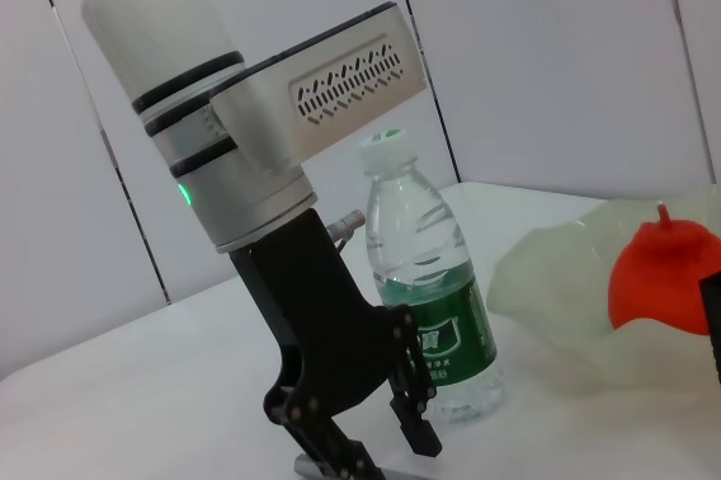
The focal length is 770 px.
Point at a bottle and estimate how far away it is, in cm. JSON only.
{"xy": [416, 245], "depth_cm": 44.2}
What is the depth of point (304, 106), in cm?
31.5
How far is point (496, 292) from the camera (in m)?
0.50
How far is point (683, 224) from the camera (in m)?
0.47
